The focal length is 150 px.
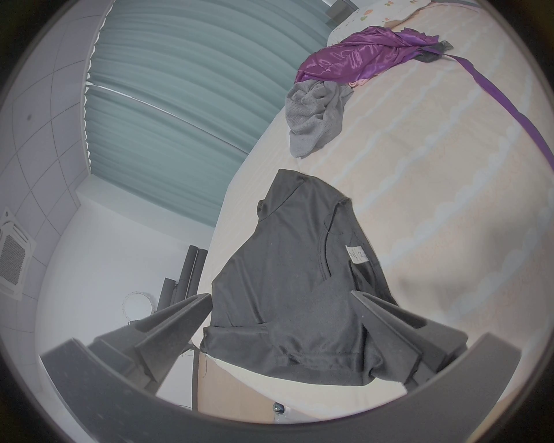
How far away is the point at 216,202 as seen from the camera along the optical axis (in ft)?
7.28

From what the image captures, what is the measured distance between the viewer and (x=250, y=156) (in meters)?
1.20

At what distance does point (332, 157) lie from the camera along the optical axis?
0.878ft

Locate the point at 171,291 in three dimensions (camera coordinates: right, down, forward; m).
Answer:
(-1.502, 0.997, 1.745)

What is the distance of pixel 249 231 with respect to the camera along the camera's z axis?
18.95 inches

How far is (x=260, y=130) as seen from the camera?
1401mm

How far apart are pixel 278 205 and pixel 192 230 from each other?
2586mm

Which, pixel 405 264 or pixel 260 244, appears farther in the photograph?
pixel 260 244

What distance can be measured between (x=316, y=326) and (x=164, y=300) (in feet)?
7.80

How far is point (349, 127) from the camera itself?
0.25m

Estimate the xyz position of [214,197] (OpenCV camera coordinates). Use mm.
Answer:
(-943, -363, 2139)

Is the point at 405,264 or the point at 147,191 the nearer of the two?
the point at 405,264

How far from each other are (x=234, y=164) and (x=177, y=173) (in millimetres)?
847

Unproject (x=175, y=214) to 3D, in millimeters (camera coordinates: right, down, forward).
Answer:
(-1780, -125, 2328)

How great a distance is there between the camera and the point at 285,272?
25.4 centimetres

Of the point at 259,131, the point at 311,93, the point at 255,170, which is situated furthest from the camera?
the point at 259,131

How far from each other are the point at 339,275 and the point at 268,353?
0.594ft

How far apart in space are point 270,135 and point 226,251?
0.76 m

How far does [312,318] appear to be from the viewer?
171 mm

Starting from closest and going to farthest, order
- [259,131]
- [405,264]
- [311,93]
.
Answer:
[405,264] → [311,93] → [259,131]

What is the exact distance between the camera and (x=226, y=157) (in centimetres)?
163.7

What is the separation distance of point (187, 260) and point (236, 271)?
7.065ft
